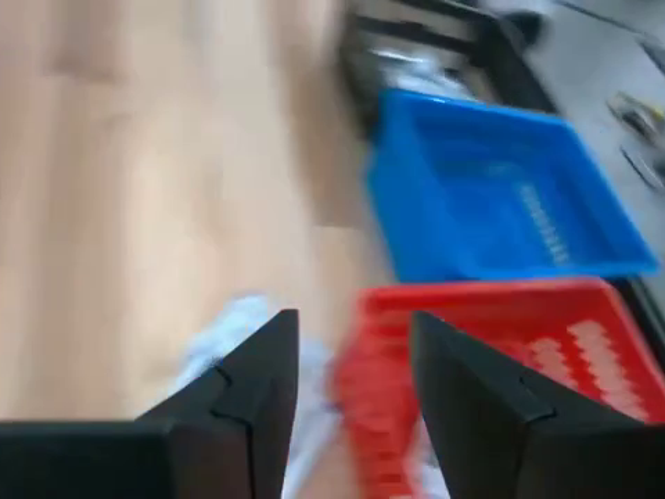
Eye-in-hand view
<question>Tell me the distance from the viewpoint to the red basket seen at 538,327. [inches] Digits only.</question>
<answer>10.1</answer>
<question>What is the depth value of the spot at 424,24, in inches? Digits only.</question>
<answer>13.6</answer>
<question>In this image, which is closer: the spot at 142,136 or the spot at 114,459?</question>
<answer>spot at 114,459</answer>
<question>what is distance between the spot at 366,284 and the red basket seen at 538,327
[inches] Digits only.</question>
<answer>4.0</answer>
